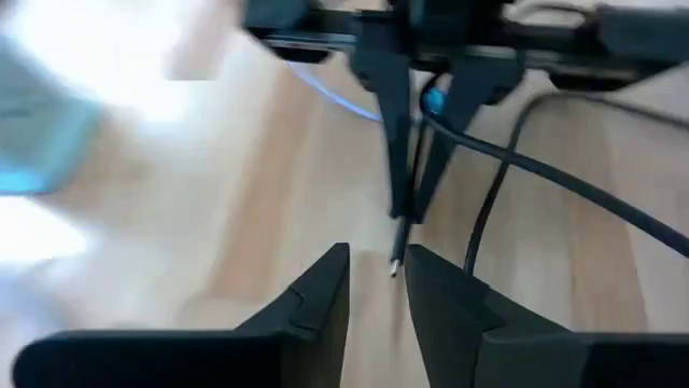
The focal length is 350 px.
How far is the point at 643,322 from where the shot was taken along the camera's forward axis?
15.8 centimetres

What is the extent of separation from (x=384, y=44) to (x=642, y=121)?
0.169 m

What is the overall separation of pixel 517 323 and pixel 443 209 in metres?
0.141

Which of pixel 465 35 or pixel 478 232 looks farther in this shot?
pixel 478 232

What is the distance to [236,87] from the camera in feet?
0.888

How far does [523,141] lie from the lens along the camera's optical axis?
0.211 meters

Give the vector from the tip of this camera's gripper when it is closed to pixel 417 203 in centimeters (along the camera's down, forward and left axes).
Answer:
(-1.6, 6.8, -2.5)

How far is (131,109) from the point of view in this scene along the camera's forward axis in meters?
0.277

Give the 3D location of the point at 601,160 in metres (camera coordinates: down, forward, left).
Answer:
(-0.021, 0.199, -0.146)

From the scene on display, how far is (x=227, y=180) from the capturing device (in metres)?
0.230

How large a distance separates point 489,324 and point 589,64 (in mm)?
139

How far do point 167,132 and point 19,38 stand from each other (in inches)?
9.73

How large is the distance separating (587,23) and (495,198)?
9.2 centimetres

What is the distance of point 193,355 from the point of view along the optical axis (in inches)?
1.38

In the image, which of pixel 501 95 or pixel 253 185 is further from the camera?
pixel 253 185

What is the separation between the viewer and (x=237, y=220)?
21.4 centimetres

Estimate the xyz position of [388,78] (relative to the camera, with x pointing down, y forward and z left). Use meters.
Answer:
(-0.055, 0.160, -0.019)

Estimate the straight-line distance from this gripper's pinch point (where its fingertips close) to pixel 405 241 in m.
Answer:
0.085

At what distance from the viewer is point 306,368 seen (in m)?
0.044

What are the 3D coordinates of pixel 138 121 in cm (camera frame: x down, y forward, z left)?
(-5.9, 27.0, 16.2)

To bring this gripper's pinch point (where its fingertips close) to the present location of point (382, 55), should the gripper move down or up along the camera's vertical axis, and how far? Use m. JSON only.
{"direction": "up", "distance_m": 0.083}

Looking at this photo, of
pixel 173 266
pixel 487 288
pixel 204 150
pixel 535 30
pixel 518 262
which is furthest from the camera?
pixel 204 150

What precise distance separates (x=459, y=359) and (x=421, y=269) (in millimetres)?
24

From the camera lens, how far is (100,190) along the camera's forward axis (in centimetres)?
24.2

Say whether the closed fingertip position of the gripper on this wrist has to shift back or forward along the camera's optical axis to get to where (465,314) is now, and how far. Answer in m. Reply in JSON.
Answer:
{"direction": "back", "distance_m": 0.044}

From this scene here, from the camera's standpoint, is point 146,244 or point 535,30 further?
point 146,244

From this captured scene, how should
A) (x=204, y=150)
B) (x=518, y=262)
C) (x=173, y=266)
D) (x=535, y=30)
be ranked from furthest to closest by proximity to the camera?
(x=204, y=150), (x=173, y=266), (x=518, y=262), (x=535, y=30)
